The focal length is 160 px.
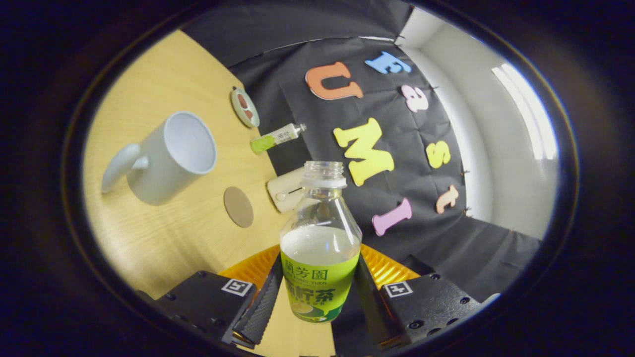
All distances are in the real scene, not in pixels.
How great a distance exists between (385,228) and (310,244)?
0.92 meters

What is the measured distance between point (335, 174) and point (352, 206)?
0.77 m

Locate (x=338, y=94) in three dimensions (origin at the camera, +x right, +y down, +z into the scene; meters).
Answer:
(0.084, -0.520, 0.715)

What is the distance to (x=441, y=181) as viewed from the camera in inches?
35.10

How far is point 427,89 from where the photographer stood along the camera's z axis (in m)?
0.77

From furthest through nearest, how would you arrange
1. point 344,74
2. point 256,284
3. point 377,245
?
1. point 377,245
2. point 344,74
3. point 256,284

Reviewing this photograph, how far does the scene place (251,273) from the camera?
0.264ft

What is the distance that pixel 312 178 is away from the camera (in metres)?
0.11

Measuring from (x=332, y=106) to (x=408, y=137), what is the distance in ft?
1.60

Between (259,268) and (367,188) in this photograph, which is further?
(367,188)

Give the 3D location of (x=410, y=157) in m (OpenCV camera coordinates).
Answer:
(0.528, -0.166, 0.840)

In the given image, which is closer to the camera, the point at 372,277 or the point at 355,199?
the point at 372,277

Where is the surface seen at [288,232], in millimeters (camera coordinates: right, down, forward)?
(-23, 41, 105)

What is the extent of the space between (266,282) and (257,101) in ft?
2.72

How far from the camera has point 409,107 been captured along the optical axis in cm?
76.7

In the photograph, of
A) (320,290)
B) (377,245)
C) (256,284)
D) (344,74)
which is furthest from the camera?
(377,245)

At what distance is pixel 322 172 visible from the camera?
4.21 inches

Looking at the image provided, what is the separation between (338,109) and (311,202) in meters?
0.77

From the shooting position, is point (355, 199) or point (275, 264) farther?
point (355, 199)

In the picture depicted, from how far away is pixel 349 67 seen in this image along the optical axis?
67.6 cm

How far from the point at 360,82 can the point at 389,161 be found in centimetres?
55.8

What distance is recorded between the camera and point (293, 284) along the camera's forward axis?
0.322 ft

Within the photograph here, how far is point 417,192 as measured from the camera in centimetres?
88.1
